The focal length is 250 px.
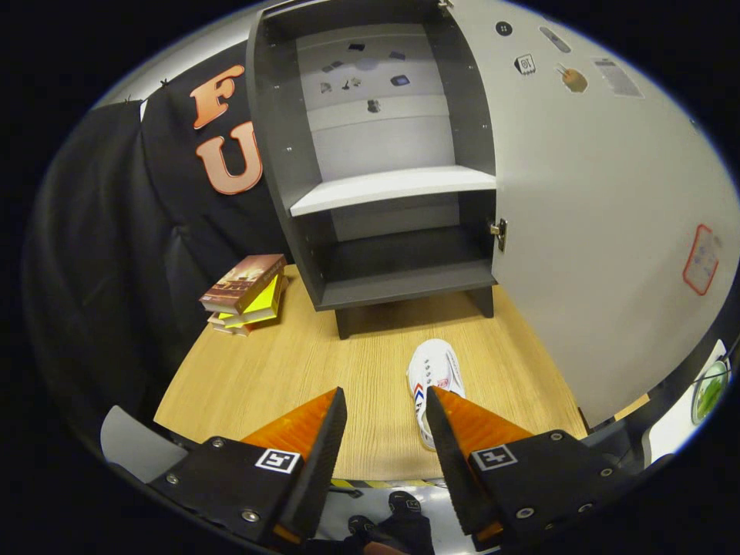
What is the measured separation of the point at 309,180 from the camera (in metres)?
0.468

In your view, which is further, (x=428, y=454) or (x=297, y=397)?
(x=297, y=397)

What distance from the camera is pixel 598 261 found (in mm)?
155

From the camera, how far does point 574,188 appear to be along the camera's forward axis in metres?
0.163

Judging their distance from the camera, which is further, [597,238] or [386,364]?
[386,364]

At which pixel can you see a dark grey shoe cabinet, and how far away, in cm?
(380,154), 53.9 cm

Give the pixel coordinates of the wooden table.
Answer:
[287, 370]

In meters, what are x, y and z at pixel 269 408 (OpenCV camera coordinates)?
(-0.193, 0.275, 0.385)

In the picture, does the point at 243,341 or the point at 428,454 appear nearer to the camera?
the point at 428,454

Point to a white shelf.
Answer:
[392, 189]

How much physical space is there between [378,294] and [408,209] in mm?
331

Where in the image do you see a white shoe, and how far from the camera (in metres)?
(433, 374), 0.338 metres

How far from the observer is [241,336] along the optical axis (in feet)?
1.917

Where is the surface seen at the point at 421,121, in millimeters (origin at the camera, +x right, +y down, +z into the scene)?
(112, -427, 481)

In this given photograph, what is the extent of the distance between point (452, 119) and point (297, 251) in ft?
1.589

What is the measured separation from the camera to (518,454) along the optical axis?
0.053 metres

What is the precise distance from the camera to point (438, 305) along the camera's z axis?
55.1 cm

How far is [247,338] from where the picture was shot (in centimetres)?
57.4

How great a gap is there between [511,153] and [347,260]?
42.6 centimetres

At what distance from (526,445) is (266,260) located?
74.7cm

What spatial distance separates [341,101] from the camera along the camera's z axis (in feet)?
1.489
